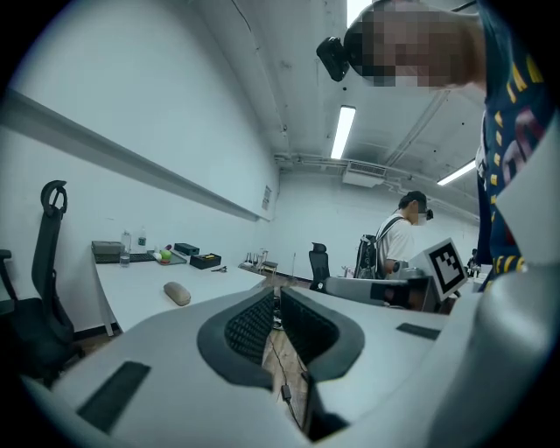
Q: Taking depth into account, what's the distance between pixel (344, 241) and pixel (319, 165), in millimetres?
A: Looks like 2133 millimetres.
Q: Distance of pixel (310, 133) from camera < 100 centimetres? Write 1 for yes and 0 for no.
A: 0
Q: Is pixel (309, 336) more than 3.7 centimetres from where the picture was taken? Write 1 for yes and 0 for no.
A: 1
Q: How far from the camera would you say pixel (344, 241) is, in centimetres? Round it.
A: 328 centimetres.
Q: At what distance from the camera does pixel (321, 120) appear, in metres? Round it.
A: It's 1.96 metres away.
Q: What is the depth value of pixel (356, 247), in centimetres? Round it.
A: Approximately 319 centimetres.
